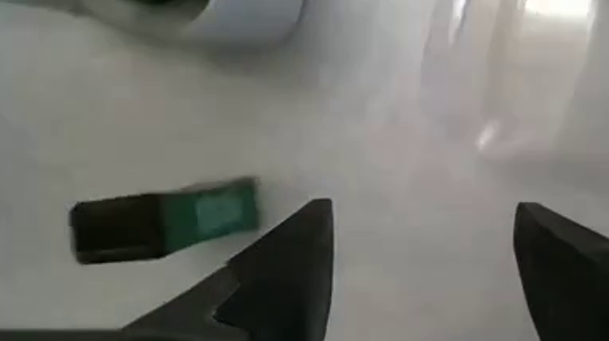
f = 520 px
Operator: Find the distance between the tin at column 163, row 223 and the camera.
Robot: about 243 millimeters
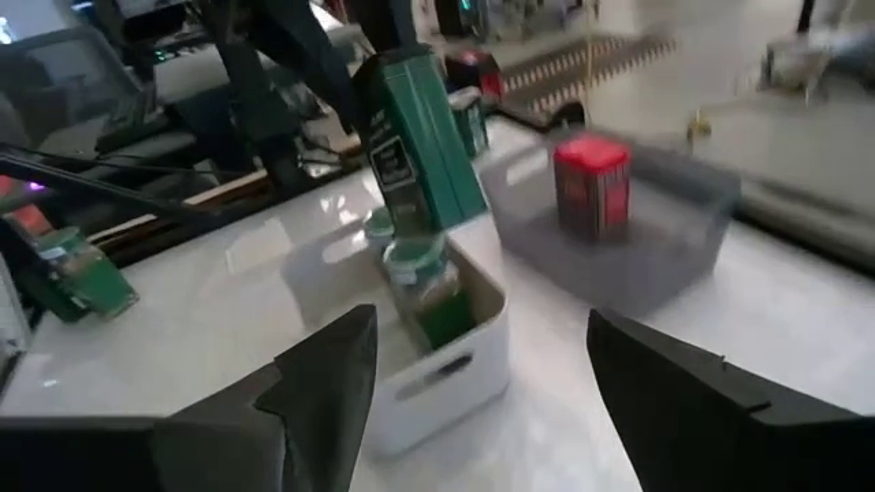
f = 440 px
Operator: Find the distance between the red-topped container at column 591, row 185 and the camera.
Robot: about 409 millimeters
